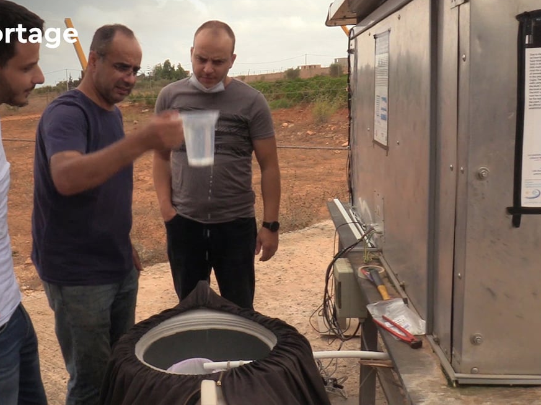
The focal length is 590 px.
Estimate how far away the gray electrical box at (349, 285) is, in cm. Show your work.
Edge pixels: (345, 257), (351, 317)
Actual size across the view ≈ 29.1 cm
Apparent size = √((351 - 345)² + (317 - 257)²) = 60 px
Distance from the camera = focal length · actual size / apparent size = 590 · 29.1 / 60 = 286.1 cm
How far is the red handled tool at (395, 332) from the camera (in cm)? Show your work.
Edge pixels: (372, 317), (418, 348)
Actual size across the view ≈ 17.9 cm
Apparent size = √((418 - 372)² + (348 - 317)²) = 55 px
Distance from the camera = focal length · actual size / apparent size = 590 · 17.9 / 55 = 192.0 cm
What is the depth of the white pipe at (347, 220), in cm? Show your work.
Edge pixels: (337, 198), (361, 237)
Actual size across the view ≈ 27.0 cm
Apparent size = √((361 - 337)² + (237 - 198)²) = 46 px
Distance from the camera = focal length · actual size / apparent size = 590 · 27.0 / 46 = 346.3 cm
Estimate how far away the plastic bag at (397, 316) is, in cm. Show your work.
Edge pixels: (367, 305), (426, 328)
Actual size across the view ≈ 22.7 cm
Apparent size = √((426 - 367)² + (328 - 305)²) = 63 px
Distance from the camera = focal length · actual size / apparent size = 590 · 22.7 / 63 = 212.6 cm
